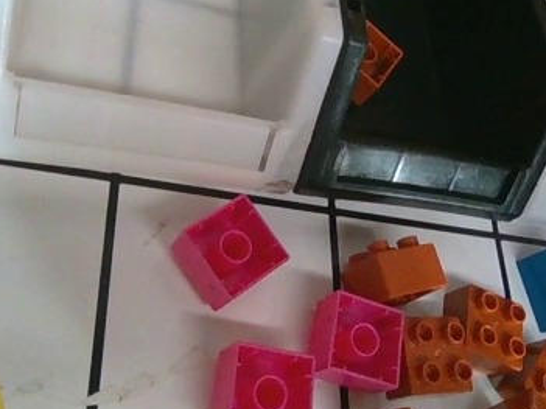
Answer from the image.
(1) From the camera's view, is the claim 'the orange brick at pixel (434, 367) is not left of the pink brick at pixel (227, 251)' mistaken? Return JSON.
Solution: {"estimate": "no"}
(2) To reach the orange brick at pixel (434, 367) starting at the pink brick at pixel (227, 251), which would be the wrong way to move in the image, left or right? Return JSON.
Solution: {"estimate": "left"}
